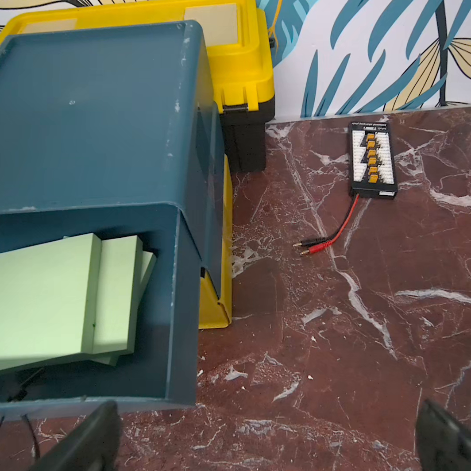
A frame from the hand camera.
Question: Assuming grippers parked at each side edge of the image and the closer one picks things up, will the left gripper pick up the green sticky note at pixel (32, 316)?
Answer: yes

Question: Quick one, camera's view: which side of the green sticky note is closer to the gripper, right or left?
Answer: right

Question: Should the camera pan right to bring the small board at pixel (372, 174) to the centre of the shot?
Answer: yes

